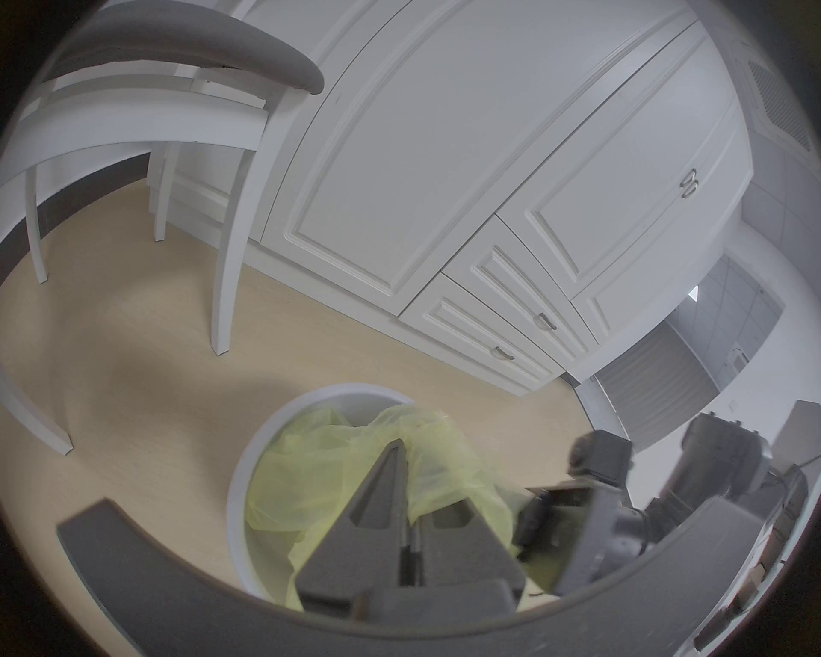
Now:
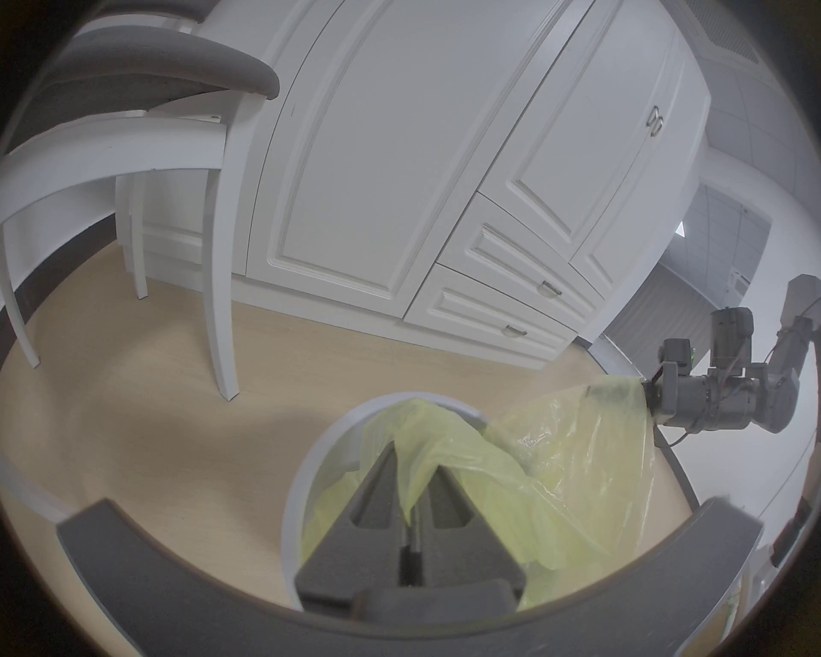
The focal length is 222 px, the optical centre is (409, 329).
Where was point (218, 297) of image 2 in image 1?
[230, 261]
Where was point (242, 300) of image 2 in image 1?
[252, 264]
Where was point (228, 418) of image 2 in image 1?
[213, 371]
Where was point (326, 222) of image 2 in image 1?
[345, 211]
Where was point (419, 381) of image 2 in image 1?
[399, 379]
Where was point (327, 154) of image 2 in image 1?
[361, 148]
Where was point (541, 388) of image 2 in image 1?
[516, 414]
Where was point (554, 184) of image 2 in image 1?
[572, 224]
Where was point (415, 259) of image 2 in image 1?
[421, 264]
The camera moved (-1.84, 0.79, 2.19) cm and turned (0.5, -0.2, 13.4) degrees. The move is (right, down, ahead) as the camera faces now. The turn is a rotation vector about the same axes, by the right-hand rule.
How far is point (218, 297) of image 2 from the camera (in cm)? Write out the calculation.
In image 1: (230, 261)
Lens distortion: too large to triangulate
Estimated depth ~ 20.1 cm
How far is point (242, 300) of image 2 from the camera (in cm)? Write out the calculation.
In image 1: (252, 264)
Lens distortion: too large to triangulate
Estimated depth ~ 46.7 cm
